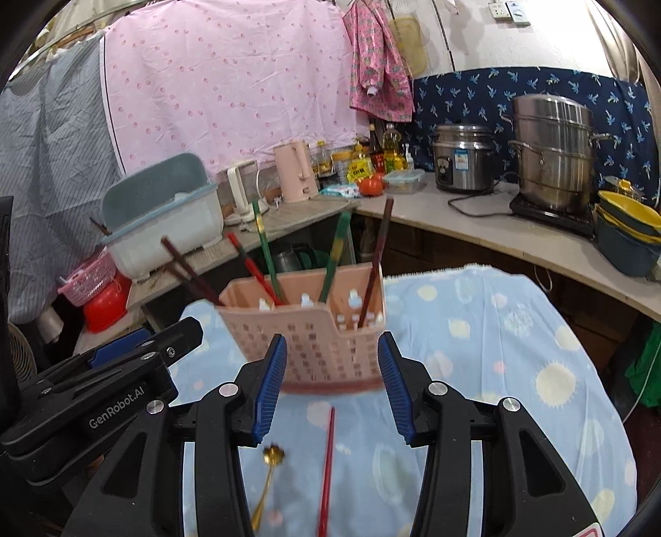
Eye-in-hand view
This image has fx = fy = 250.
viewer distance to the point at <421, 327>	372 mm
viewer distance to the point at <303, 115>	1012 mm
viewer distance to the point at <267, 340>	274 mm
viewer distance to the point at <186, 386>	350 mm
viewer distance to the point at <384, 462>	217 mm
